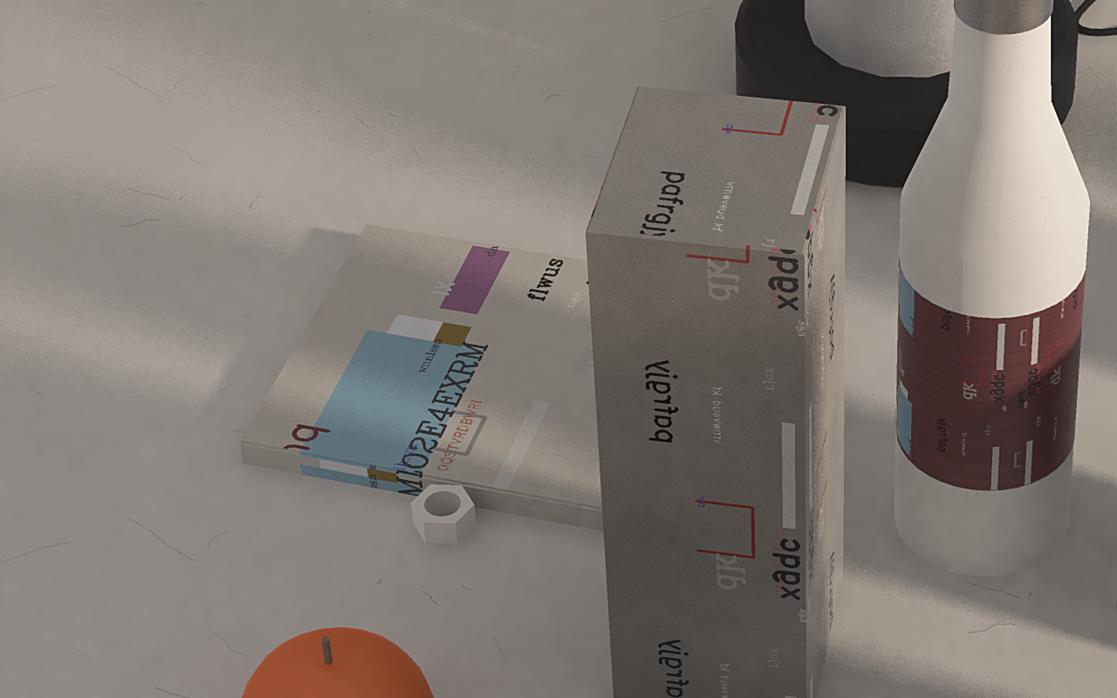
depth at the surface at (558, 397) ... 1.189 meters
3D distance between the nut located at (442, 503) and the box located at (721, 393) ... 0.202 meters
depth of the box located at (721, 393) ... 0.983 meters
the surface at (511, 29) rearward offset from the nut located at (442, 503) ... 0.222 meters
